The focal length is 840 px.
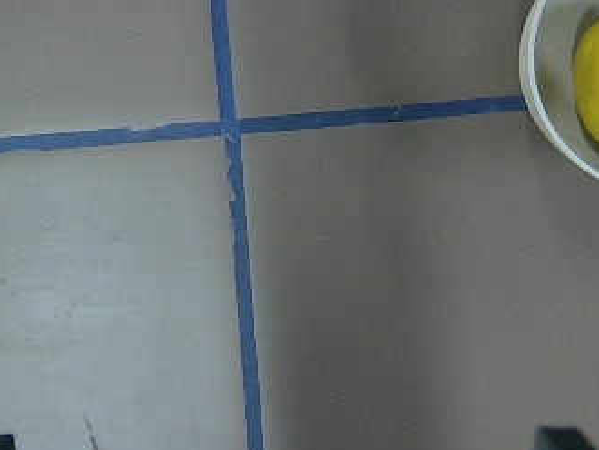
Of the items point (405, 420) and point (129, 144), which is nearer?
point (129, 144)

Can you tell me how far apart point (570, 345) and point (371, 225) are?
14.7 centimetres

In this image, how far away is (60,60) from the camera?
50.8 cm

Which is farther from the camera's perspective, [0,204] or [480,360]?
[480,360]

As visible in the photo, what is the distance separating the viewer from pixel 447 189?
543 millimetres

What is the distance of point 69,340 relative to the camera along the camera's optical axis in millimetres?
531

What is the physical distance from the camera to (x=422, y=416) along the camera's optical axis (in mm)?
559

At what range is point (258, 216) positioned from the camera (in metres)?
0.53

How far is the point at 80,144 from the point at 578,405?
355 millimetres

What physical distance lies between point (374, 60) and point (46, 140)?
0.696ft

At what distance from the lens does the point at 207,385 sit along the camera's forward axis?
21.40 inches

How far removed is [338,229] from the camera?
53.9 cm

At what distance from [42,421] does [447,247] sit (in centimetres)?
28.0

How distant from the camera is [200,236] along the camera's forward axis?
531 millimetres

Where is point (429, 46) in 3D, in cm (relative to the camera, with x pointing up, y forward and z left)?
(11.2, 53.0, -8.1)

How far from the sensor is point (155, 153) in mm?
521

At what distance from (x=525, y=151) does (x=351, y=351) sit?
166 millimetres

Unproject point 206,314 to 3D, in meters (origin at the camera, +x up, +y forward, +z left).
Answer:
(-0.057, 0.538, 0.059)

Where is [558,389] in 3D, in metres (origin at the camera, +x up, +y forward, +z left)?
(-0.102, 0.565, -0.162)

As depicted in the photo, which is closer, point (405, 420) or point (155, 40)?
point (155, 40)

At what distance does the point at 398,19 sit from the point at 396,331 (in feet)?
0.64
